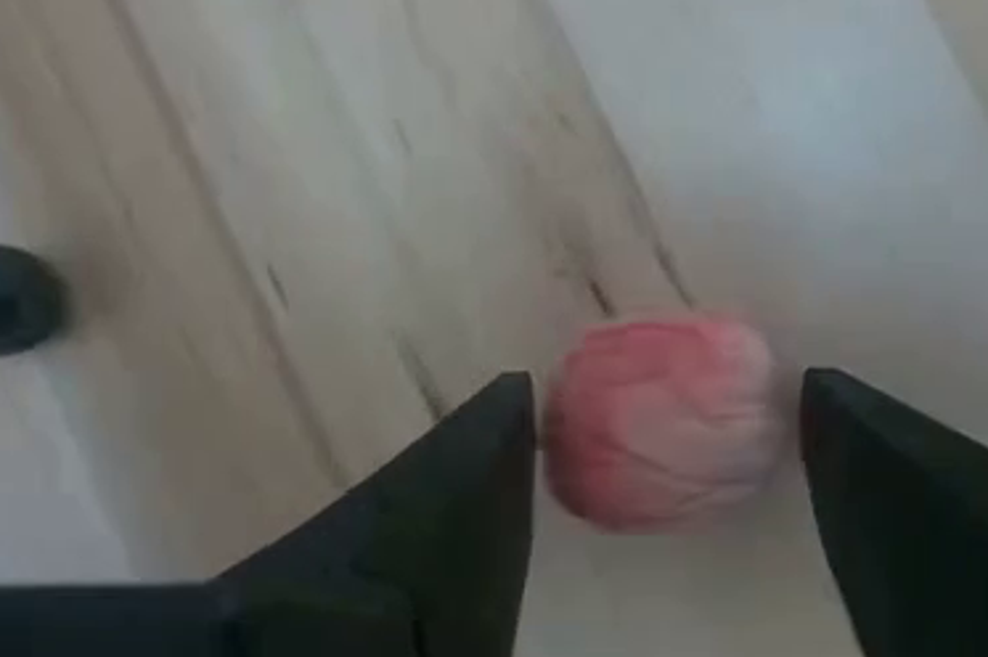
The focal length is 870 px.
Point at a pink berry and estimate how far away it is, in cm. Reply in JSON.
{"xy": [658, 422], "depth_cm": 9.1}
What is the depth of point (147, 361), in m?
0.12
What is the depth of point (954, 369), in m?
0.11
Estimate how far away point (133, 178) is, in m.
0.12
